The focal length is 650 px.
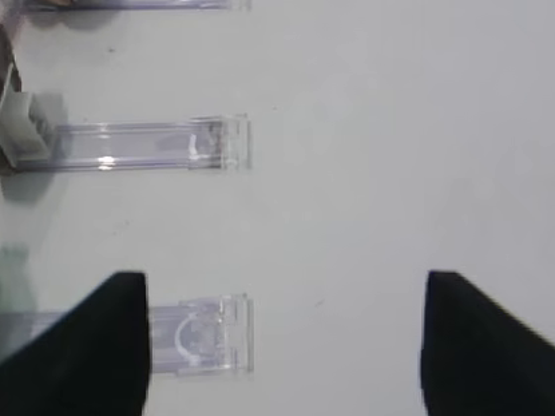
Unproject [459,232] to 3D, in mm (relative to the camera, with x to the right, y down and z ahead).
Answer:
(97, 13, 349)

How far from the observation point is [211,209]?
0.350 m

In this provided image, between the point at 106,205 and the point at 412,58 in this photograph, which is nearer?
the point at 106,205

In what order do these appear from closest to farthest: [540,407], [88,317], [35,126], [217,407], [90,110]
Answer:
1. [540,407]
2. [88,317]
3. [217,407]
4. [35,126]
5. [90,110]

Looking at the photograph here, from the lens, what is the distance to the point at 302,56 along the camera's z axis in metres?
0.424

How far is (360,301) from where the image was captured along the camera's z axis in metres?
0.321

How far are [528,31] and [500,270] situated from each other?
19.8 centimetres

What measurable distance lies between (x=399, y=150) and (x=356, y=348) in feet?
0.416

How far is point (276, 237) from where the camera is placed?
341 millimetres

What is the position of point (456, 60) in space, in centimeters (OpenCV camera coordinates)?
(11.9, -9.7, 42.7)

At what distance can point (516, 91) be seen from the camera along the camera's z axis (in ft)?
1.356

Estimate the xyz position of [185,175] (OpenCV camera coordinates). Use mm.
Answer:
(-51, -18, 362)

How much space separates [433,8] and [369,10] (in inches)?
1.82

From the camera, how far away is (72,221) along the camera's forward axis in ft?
1.121

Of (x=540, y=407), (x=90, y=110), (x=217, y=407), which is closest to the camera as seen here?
(x=540, y=407)

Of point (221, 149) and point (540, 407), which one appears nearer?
point (540, 407)

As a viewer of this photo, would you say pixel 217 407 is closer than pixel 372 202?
Yes

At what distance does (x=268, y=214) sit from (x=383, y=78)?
132 millimetres

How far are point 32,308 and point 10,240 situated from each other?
0.042 m

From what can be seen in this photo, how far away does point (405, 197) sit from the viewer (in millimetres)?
360

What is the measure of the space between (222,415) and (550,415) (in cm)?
23.2

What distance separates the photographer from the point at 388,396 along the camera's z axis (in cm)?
29.7

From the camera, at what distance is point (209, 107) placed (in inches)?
15.48
